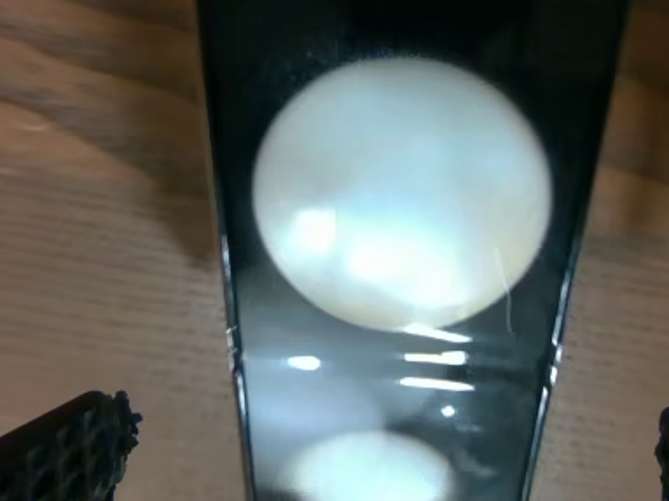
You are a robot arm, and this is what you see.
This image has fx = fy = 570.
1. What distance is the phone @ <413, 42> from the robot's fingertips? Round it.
It measures 0.06m.
